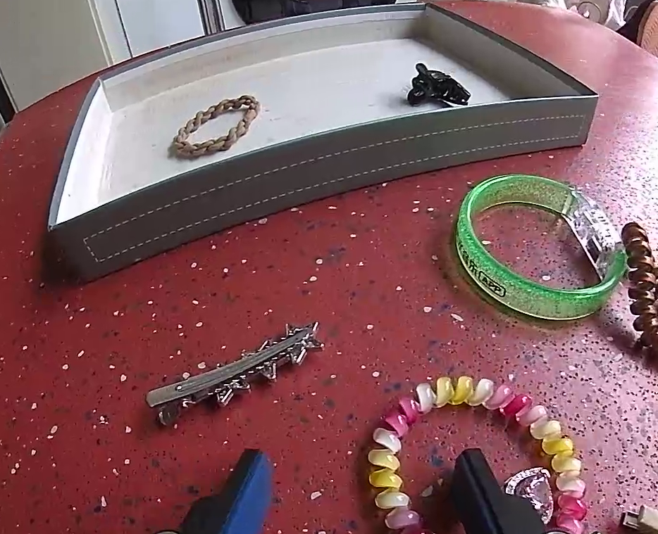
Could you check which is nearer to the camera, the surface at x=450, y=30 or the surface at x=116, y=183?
The surface at x=116, y=183.

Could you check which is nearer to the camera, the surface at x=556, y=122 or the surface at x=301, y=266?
The surface at x=301, y=266.

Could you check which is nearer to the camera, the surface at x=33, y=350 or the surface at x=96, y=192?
The surface at x=33, y=350.

